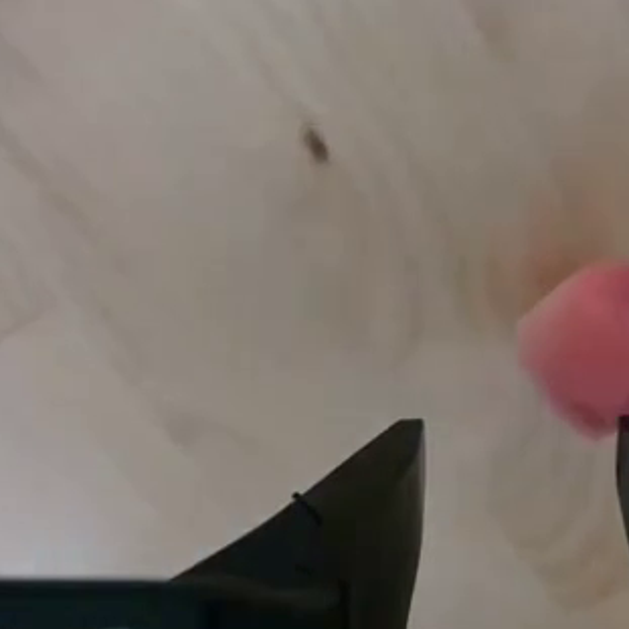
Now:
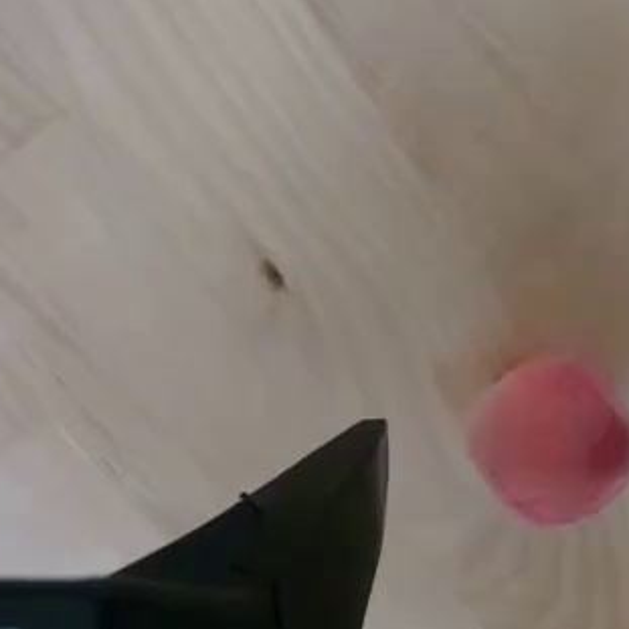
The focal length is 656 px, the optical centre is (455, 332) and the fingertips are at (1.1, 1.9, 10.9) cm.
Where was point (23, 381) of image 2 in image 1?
[24, 261]
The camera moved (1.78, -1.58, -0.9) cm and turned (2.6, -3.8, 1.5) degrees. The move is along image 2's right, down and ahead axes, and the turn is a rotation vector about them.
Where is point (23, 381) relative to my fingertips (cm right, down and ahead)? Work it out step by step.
Match in image 1: (24, 261)
Lens distortion: small
Without the rotation = (24, 261) rotated by (-2.6, 3.8, -1.5) degrees = (84, 303)
Disparity in y = 303 - 381 = -78 px
Pixels from centre = 303 - 332 = -29 px
Depth = (focal length * move down - pixels from centre * move ahead) / disparity = (656 * (-1.58) - (-29) * (-0.9)) / (-78) = (-1036.48 - 26.1) / (-78) = -1062.58 / (-78) = 13.6 cm
Right of the camera = (x - centre x) * depth / focal length = (23 - 455) * 13.6 / 656 = -9.0 cm
Down from the camera = (y - centre y) * depth / focal length = (381 - 332) * 13.6 / 656 = 1.0 cm
From the fingertips = (right, down, depth) - fingertips = (-9.0, 1.0, 13.6) - (1.1, 1.9, 10.9) = (-10.1, -0.9, 2.7) cm
Between the fingers? no
